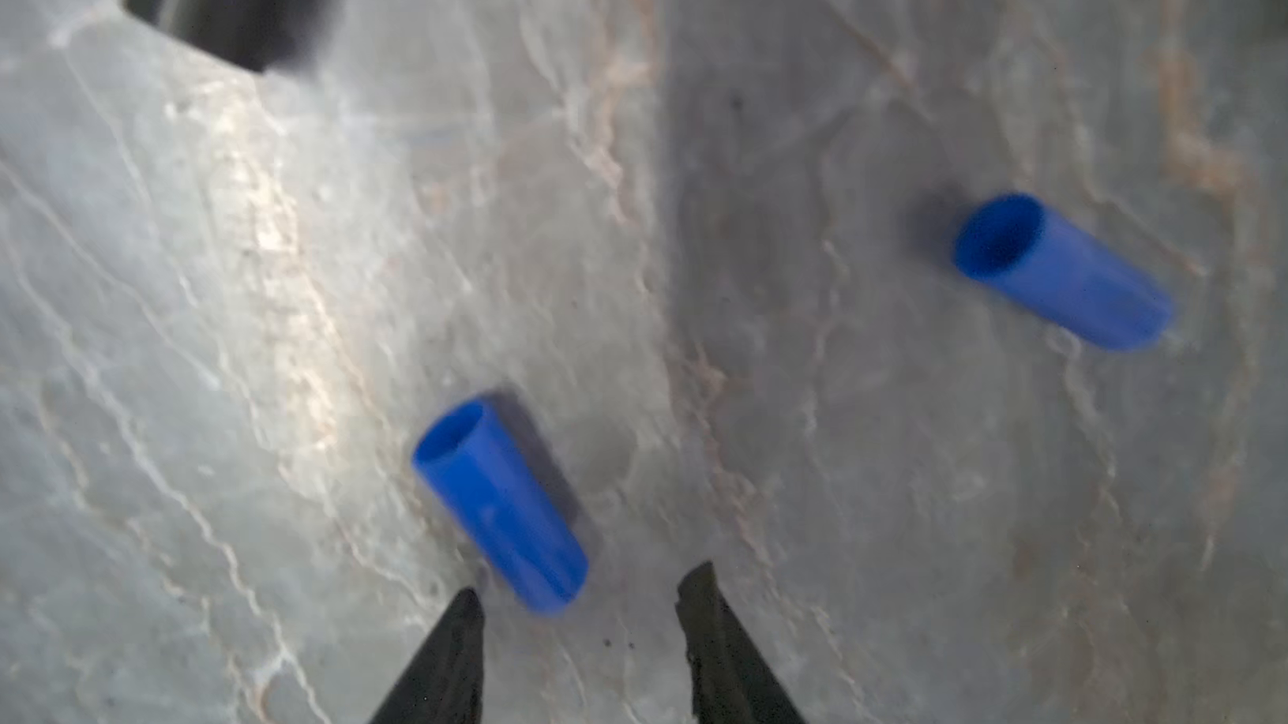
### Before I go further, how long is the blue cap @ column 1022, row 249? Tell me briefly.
Probably 3.7cm.

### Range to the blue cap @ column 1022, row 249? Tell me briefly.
8.1cm from the camera.

